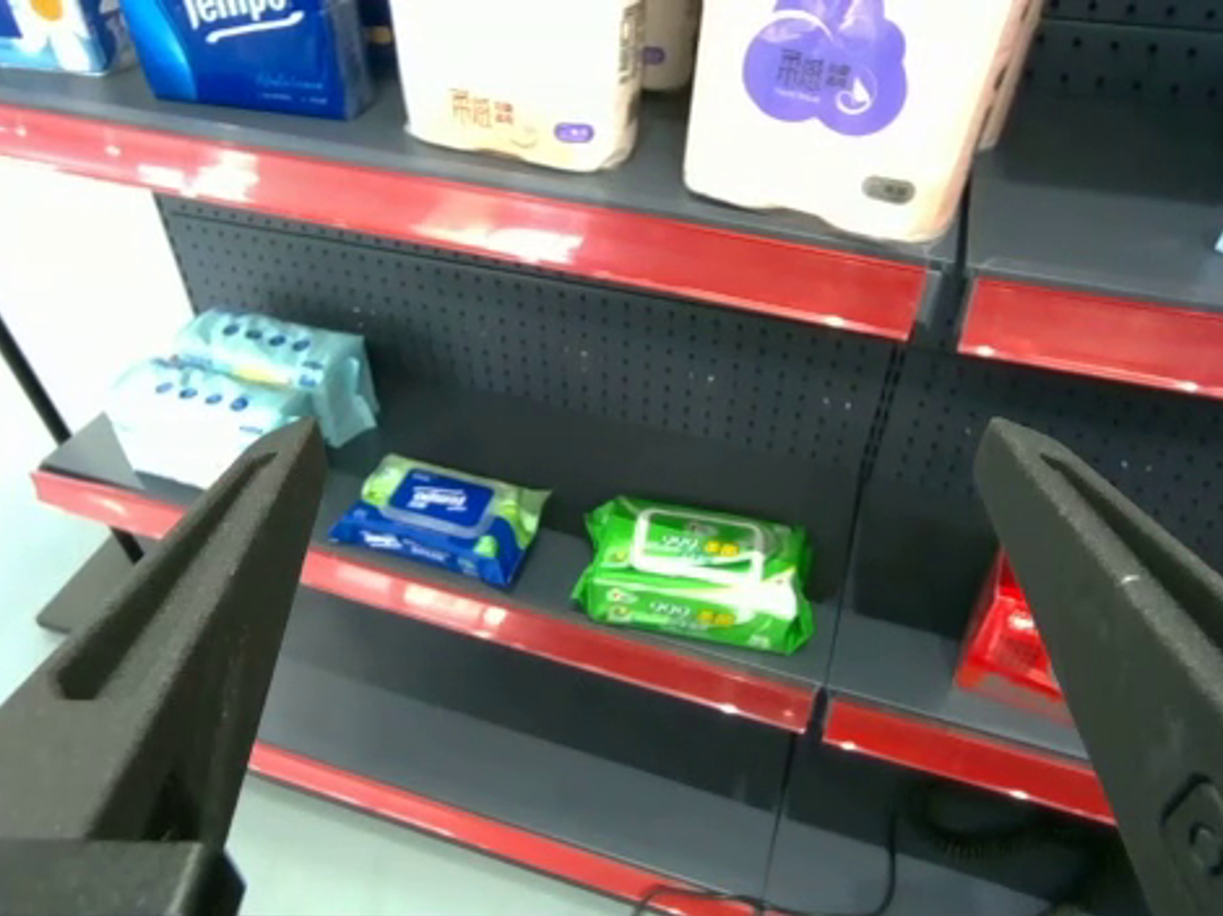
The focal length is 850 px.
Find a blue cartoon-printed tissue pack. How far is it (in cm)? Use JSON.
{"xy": [243, 53], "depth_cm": 53.8}
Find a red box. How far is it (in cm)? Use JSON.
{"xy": [1005, 672], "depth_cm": 67.0}
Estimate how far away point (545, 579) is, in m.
0.75
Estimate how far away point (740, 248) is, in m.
0.46
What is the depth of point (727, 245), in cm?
46.1
